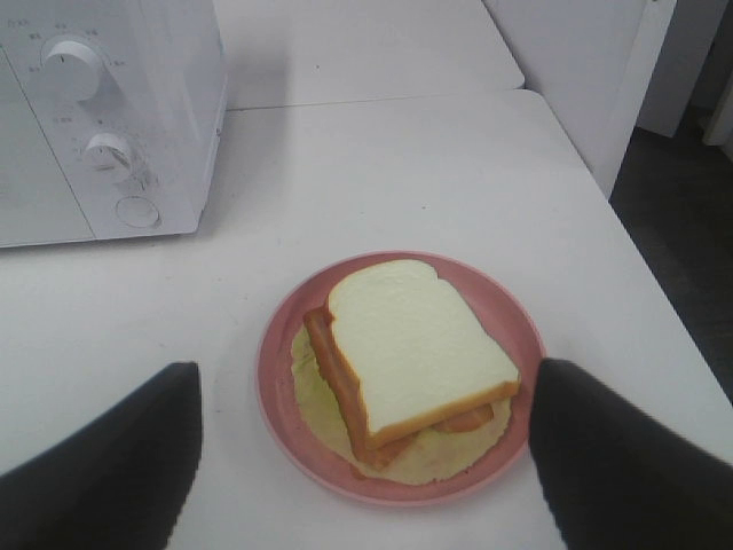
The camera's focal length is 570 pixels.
Question: Please tell me the depth of the pink plate as seen from the camera. (Unit: mm) Leave out the unit.
Answer: 451

Question: In terms of depth, which comes first from the camera: the sandwich or the round button near x=139, y=212?
Answer: sandwich

Question: Looking at the sandwich, how wide is it, in mm? Leave out the unit.
Answer: 134

